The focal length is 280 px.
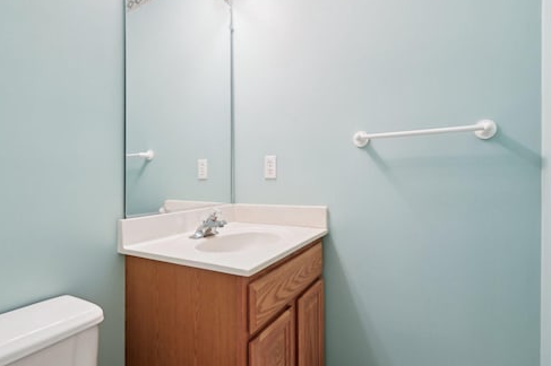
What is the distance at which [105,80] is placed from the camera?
957mm

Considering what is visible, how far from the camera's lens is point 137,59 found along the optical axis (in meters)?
1.07

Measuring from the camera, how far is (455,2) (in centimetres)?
109

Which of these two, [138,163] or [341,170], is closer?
[138,163]

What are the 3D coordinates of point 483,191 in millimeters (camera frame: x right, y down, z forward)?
(786, 29, 1081)

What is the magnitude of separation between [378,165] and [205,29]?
1.14 metres

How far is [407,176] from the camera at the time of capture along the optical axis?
1.19 metres

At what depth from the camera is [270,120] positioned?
1.47 meters

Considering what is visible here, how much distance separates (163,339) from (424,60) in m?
1.46

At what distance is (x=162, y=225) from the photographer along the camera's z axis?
1.16 m

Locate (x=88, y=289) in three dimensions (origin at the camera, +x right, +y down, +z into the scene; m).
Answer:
(-0.63, 0.36, 0.92)

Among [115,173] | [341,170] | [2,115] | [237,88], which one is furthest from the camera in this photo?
[237,88]

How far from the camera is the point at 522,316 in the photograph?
41.6 inches

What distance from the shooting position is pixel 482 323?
1.11 m

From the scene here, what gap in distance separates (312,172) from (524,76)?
0.86 meters

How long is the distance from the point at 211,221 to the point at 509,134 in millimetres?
1214

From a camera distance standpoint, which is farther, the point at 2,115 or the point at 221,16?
the point at 221,16

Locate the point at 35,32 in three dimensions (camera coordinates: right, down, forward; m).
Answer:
(-0.70, -0.44, 0.76)

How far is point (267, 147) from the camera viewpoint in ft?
4.86

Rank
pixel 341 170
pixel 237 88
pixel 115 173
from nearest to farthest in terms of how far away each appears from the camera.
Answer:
pixel 115 173
pixel 341 170
pixel 237 88

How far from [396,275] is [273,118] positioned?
3.10ft

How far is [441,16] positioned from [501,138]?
537 millimetres

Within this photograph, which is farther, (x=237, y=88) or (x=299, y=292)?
(x=237, y=88)
